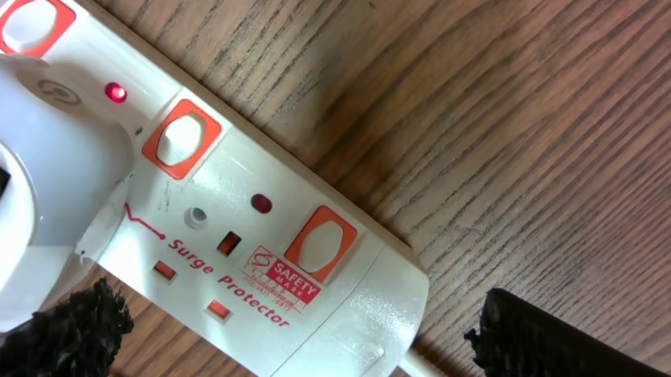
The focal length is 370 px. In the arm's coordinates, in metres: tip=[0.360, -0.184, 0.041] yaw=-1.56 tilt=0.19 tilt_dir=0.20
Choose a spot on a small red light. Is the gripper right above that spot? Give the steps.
Small red light: at (115, 91)
Going straight down, the gripper lands at: (307, 262)
Gap right in the image ≈ -0.058 m
Gap up in the image ≈ 0.054 m
Image right, in the arm's axes = (cos(yaw), sin(yaw)) = (cos(-1.56), sin(-1.56)) = (0.011, -1.000)
Image up, in the arm's axes = (-sin(yaw), cos(yaw)) = (1.000, 0.011)
Move = gap right · image right + gap up · image up = -0.058 · (0.011, -1.000) + 0.054 · (1.000, 0.011) = (0.053, 0.059) m
Target = tip + move = (0.360, -0.184) + (0.053, 0.059) = (0.413, -0.125) m
Distance to move = √(0.053² + 0.059²) = 0.079 m
Lined up (within 0.02 m)? 0.079 ≥ 0.02, so no
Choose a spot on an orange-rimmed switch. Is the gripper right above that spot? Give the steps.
Orange-rimmed switch: at (324, 241)
Going straight down, the gripper lands at: (307, 262)
Gap right in the image ≈ 0.005 m
Gap up in the image ≈ 0.007 m
Image right, in the arm's axes = (cos(yaw), sin(yaw)) = (cos(-1.56), sin(-1.56)) = (0.011, -1.000)
Image up, in the arm's axes = (-sin(yaw), cos(yaw)) = (1.000, 0.011)
Move = gap right · image right + gap up · image up = 0.005 · (0.011, -1.000) + 0.007 · (1.000, 0.011) = (0.007, -0.005) m
Target = tip + move = (0.360, -0.184) + (0.007, -0.005) = (0.367, -0.189) m
Distance to move = √(0.007² + (-0.005)²) = 0.009 m
Lined up (within 0.02 m)? 0.009 < 0.02, so yes
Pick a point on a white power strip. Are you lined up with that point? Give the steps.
White power strip: at (243, 245)
Going straight down, the gripper lands at: (307, 262)
Gap right in the image ≈ -0.021 m
Gap up in the image ≈ 0.005 m
Image right, in the arm's axes = (cos(yaw), sin(yaw)) = (cos(-1.56), sin(-1.56)) = (0.011, -1.000)
Image up, in the arm's axes = (-sin(yaw), cos(yaw)) = (1.000, 0.011)
Move = gap right · image right + gap up · image up = -0.021 · (0.011, -1.000) + 0.005 · (1.000, 0.011) = (0.005, 0.021) m
Target = tip + move = (0.360, -0.184) + (0.005, 0.021) = (0.365, -0.163) m
Distance to move = √(0.005² + 0.021²) = 0.022 m
Lined up (within 0.02 m)? 0.022 ≥ 0.02, so no
